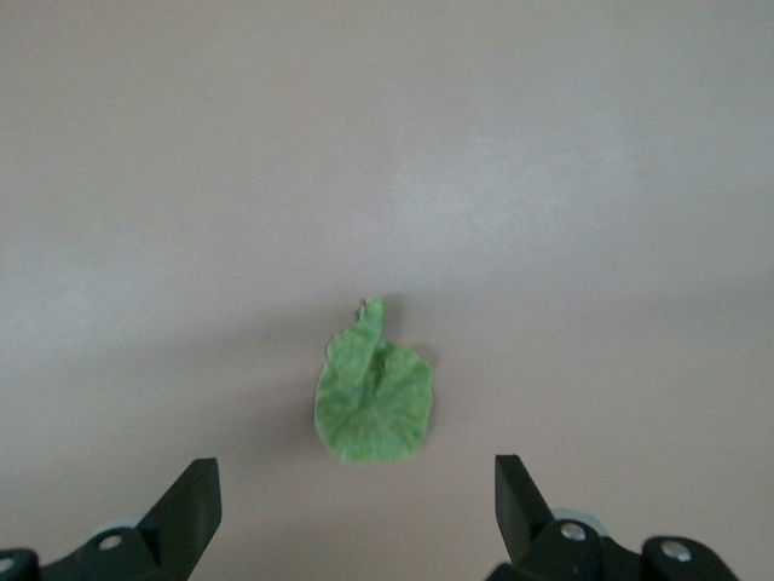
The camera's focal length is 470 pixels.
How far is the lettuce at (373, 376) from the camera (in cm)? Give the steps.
Actual span: about 14.7 cm
Opposite edges: (373, 298), (373, 461)
Apparent span = 461 - 298 = 163 px
Distance from the camera = focal length * actual span / apparent span = 470 * 14.7 / 163 = 42.4 cm
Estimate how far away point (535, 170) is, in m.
0.399
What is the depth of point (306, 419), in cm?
42.0
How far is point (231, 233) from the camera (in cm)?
41.1
